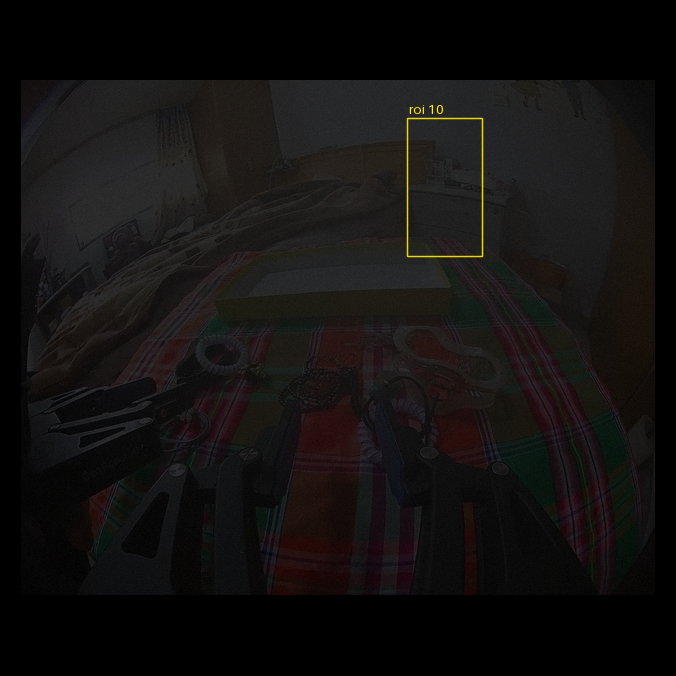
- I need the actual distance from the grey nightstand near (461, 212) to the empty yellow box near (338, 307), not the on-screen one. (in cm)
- 80 centimeters
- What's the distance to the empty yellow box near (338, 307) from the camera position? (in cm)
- 26 centimeters
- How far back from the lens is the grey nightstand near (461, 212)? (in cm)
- 72 centimeters
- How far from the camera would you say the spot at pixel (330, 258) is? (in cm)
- 37 centimeters
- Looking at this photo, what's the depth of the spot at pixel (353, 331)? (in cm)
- 24 centimeters
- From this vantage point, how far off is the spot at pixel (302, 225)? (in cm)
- 65 centimeters
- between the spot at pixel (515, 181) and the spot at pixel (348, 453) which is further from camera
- the spot at pixel (515, 181)
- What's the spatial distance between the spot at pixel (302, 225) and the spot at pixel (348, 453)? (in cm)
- 67 centimeters
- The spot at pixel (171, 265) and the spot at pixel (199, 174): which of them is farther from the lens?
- the spot at pixel (199, 174)
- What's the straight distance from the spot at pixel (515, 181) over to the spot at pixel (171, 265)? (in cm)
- 152 centimeters
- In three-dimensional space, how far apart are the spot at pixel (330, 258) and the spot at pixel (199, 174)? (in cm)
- 257 centimeters
